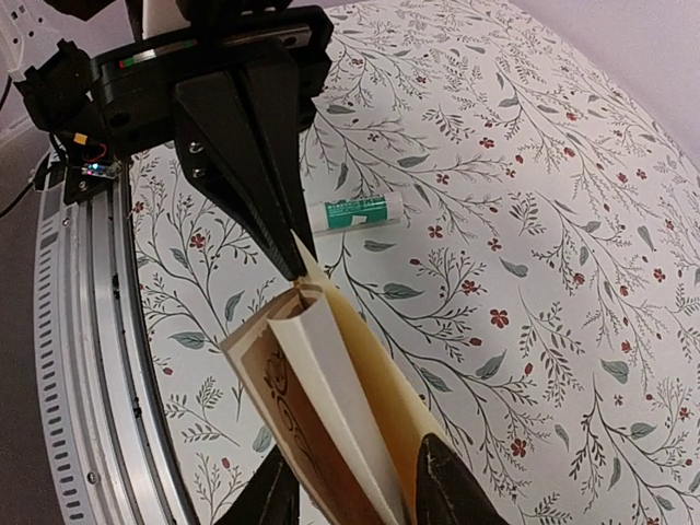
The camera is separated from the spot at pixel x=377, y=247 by 315 millimetres.
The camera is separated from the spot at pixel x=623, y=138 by 386 millimetres.
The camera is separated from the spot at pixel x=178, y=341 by 279 millimetres.
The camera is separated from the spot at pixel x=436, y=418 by 249 millimetres.
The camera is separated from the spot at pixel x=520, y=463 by 228 millimetres.
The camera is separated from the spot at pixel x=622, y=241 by 313 millimetres.
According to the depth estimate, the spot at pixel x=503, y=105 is 406 millimetres from the camera.
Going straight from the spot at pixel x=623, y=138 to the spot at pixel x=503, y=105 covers 179 millimetres.
